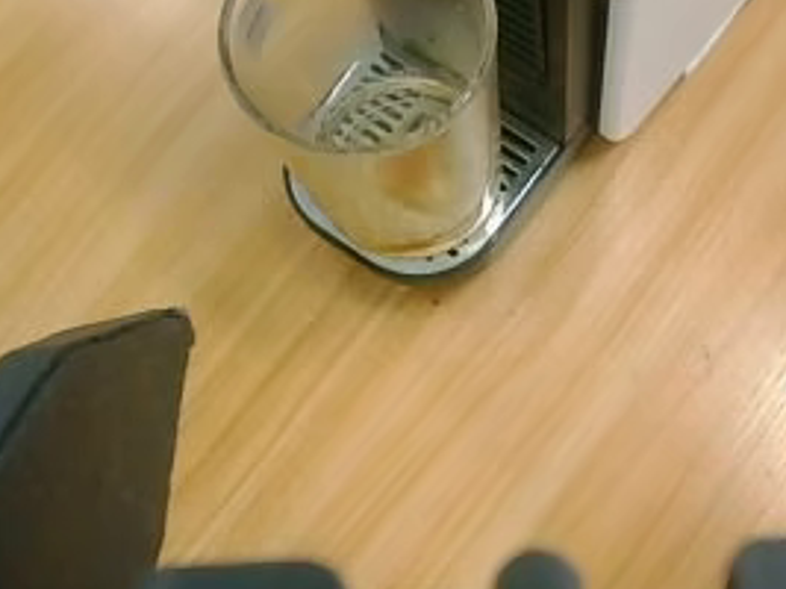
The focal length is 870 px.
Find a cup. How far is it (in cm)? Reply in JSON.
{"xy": [357, 39], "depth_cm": 29.9}
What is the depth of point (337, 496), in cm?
30.7
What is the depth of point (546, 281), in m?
0.32
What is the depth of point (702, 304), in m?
0.32
